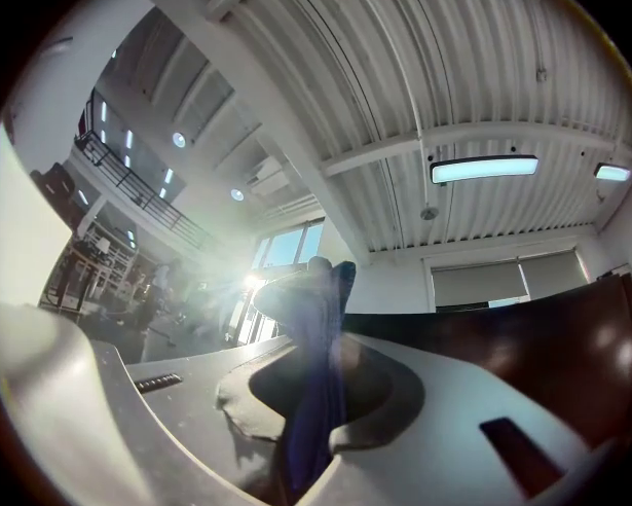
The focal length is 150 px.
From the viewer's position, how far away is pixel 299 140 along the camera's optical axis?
1.290 metres

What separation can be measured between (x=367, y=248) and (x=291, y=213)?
11.591 feet

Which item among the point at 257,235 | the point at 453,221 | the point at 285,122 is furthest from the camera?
the point at 257,235

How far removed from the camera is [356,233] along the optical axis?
235.4 centimetres

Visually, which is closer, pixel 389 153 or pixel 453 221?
pixel 389 153

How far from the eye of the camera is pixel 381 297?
2.511 m

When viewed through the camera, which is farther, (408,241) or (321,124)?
(408,241)

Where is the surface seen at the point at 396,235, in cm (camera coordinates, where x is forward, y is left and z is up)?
(241.8, -134.4, 30.8)

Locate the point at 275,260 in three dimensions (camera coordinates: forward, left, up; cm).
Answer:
(541.6, 141.6, -27.0)

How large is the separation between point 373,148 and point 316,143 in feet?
2.010

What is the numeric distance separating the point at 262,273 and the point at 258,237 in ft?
8.164

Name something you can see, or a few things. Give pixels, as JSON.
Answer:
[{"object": "blue cloth", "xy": [311, 402]}]

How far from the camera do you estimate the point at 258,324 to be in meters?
4.275

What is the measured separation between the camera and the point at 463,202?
1525mm

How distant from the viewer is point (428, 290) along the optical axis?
84.52 inches

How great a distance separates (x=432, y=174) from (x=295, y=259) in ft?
13.829

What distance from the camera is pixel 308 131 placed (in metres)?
1.370

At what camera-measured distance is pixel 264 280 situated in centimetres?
516.5
